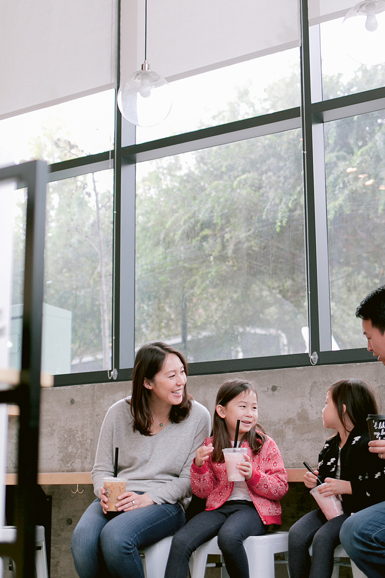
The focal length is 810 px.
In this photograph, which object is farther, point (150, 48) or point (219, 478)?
point (150, 48)

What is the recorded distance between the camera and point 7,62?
15.7 feet

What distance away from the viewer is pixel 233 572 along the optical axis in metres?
2.68

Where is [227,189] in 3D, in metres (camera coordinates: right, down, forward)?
(0.18, -0.49, 3.98)

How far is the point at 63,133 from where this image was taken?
4.57m

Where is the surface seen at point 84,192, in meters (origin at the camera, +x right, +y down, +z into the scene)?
(-0.59, -0.53, 4.46)

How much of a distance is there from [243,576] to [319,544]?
293mm

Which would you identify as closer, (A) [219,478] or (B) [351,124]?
(A) [219,478]

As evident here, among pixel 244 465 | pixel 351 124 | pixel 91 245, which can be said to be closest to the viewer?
pixel 244 465

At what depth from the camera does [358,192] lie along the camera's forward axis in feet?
11.7

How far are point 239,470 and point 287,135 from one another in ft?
5.57

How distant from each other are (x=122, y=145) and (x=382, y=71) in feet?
4.67

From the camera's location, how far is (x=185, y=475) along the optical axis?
302 cm

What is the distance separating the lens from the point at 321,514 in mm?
2733

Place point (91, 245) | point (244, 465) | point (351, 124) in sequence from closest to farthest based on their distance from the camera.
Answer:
point (244, 465)
point (351, 124)
point (91, 245)

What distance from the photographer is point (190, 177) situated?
13.5 feet

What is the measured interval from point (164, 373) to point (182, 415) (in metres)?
0.18

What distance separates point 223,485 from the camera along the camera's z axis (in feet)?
9.71

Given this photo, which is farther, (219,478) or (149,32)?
(149,32)

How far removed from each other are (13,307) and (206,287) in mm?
1256

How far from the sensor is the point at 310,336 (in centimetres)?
343

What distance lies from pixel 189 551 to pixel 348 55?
5.99 feet

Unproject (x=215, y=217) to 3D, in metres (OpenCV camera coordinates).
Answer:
(0.12, -0.36, 4.01)
